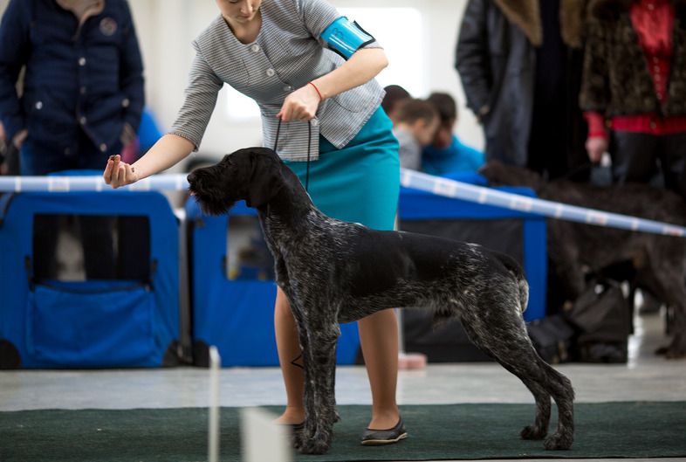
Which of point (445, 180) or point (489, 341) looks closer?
point (489, 341)

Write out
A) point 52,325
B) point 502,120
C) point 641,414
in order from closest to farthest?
1. point 641,414
2. point 52,325
3. point 502,120

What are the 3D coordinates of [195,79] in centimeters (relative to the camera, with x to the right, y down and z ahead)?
(-47, -48, 527)

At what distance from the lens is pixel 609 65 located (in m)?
9.68

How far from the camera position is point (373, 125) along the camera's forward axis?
5297 millimetres

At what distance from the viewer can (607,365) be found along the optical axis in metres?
8.92

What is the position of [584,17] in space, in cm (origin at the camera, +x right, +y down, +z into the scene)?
(146, -129, 1009)

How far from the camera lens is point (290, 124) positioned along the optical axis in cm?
522

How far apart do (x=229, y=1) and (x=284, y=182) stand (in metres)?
0.53

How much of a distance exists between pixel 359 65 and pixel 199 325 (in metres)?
4.22

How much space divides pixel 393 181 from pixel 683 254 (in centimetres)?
464

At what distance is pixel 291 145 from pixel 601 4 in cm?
476

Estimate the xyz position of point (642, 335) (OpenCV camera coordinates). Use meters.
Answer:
(2.16, 0.75, 12.03)

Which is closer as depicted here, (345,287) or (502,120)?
(345,287)

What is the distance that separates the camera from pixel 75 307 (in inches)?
333

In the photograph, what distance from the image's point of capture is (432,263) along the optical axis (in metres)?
4.85

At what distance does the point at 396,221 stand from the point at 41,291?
75.3 inches

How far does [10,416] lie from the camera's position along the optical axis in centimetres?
592

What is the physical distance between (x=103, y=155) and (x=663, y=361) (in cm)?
329

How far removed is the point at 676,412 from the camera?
6.12m

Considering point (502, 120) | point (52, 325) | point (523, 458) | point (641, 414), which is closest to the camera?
point (523, 458)

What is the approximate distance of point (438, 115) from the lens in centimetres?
1103
